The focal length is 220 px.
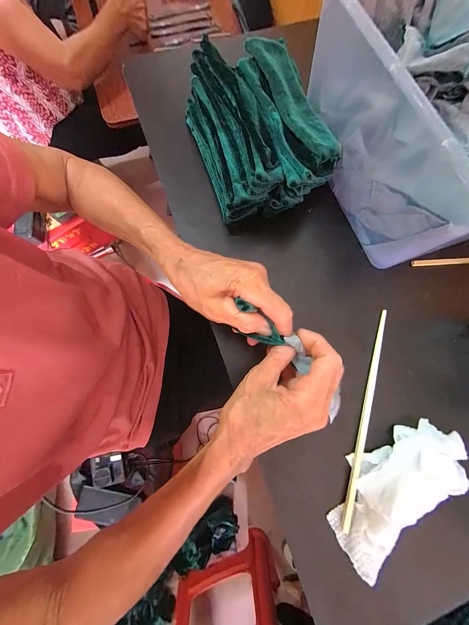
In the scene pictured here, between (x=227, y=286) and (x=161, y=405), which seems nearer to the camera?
(x=227, y=286)

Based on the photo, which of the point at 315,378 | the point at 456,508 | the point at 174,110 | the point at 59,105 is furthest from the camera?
the point at 59,105

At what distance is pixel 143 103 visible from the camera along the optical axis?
44.3 centimetres

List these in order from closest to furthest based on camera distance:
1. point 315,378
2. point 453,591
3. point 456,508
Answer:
point 315,378
point 453,591
point 456,508

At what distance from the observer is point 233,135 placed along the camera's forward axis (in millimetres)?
249

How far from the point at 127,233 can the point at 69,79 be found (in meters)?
0.625

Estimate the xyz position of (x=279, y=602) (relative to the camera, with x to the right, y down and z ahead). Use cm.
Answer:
(14.2, 92.4, 70.2)

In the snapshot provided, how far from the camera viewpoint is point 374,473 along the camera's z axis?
0.727ft

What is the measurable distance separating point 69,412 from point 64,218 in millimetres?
733

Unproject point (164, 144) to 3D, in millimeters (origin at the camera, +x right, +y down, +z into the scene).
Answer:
(-160, -386, 507)

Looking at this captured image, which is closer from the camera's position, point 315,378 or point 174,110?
point 315,378

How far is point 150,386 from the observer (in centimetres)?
38.4

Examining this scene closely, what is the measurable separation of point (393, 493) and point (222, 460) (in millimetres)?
170

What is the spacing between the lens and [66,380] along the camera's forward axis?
0.228 meters

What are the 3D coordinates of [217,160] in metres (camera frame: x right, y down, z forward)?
(-0.022, -0.193, 0.280)

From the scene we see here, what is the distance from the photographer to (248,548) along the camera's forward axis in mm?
798

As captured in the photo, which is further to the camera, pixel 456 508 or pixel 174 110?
pixel 174 110

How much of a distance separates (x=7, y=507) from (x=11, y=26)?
0.902 meters

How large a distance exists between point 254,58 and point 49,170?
265 millimetres

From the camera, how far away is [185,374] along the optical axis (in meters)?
0.507

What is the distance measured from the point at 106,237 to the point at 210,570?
121.1 centimetres

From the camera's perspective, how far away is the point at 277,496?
23.5cm

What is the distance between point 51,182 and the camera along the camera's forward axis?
240 millimetres
